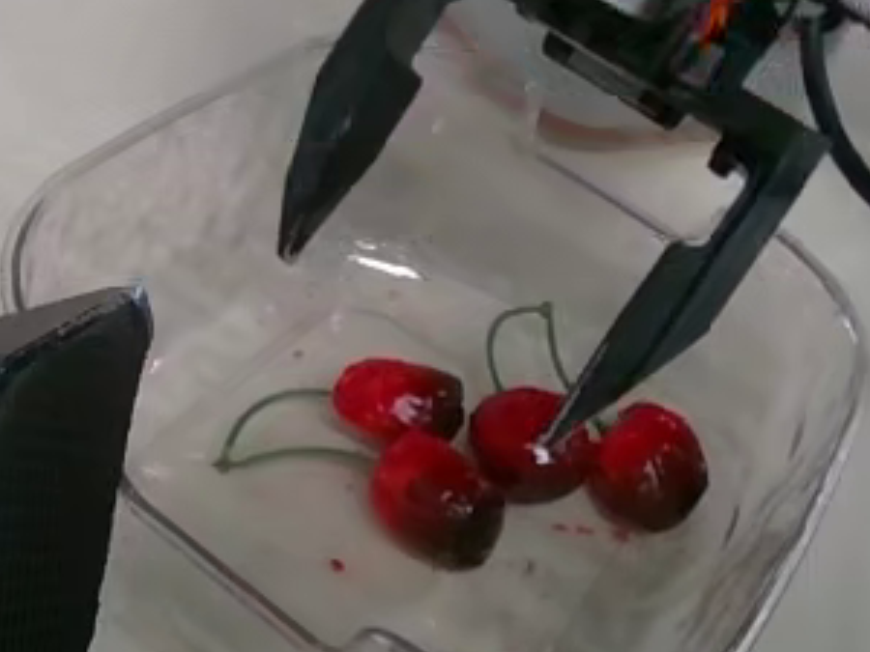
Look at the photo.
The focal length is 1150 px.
Quick one: depth of the pinched cherry at pixel <648, 479> (inches)? Format: JSON
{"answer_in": 11.1}

Tell me if the pinched cherry at pixel <648, 479> would slide into a 0.51 in opening without touching the sides. Format: JSON
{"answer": false}

